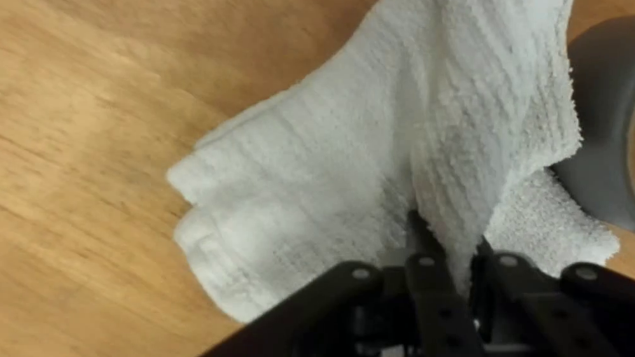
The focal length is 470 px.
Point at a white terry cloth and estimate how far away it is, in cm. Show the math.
Pixel: (426, 123)
Endpoints: (190, 154), (571, 99)
Span in pixels = √((571 − 190)² + (154 − 99)²) = 385 px
Physical span ≈ 13.3 cm
Distance from the camera = focal length × physical span ÷ span in pixels = 470 × 13.3 ÷ 385 = 16.2 cm
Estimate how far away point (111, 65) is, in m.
0.166
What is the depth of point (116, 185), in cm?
17.6
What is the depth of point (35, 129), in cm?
16.6
